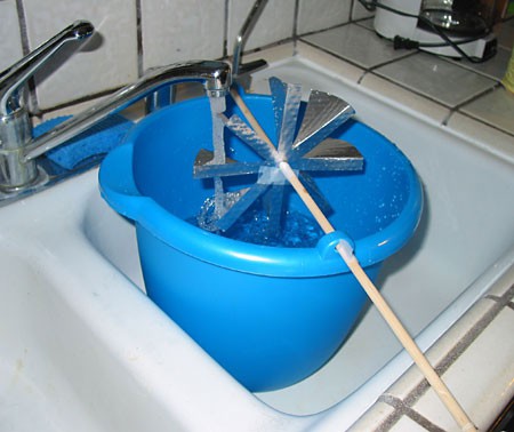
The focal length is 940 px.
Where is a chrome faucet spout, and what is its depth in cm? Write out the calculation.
Pixel: (131, 95)
Edges: (24, 150), (225, 63)
Apparent size = √((225 − 24)² + (150 − 63)²) = 219 px
True size ≈ 21.5 cm
Distance = focal length × true size / apparent size = 940 × 21.5 / 219 = 92.3 cm
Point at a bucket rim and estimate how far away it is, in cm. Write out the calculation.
Pixel: (235, 248)
Edges: (101, 191), (395, 250)
Apparent size = √((395 − 101)² + (250 − 191)²) = 300 px
True size ≈ 26.0 cm
Distance = focal length × true size / apparent size = 940 × 26.0 / 300 = 81.5 cm
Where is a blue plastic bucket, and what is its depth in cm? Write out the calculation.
Pixel: (255, 279)
Edges: (99, 181), (364, 295)
Apparent size = √((364 − 99)² + (295 − 181)²) = 288 px
True size ≈ 27.2 cm
Distance = focal length × true size / apparent size = 940 × 27.2 / 288 = 88.8 cm
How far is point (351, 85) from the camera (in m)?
1.265
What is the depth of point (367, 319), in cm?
114.3
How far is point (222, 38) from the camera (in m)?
1.196
